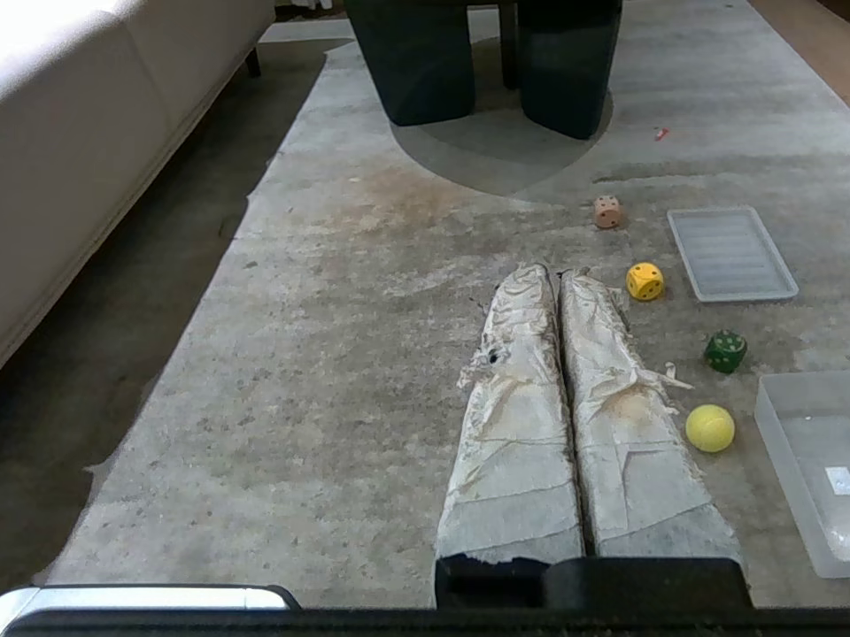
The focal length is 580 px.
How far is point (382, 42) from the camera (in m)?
1.373
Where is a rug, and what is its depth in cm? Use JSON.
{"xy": [378, 309], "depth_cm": 106.3}
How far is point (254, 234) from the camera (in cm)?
125.2
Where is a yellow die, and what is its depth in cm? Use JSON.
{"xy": [644, 280], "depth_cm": 100.3}
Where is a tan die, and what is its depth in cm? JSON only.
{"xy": [608, 211], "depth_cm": 116.2}
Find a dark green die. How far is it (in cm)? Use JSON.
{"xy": [724, 351], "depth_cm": 87.7}
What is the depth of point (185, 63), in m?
1.282
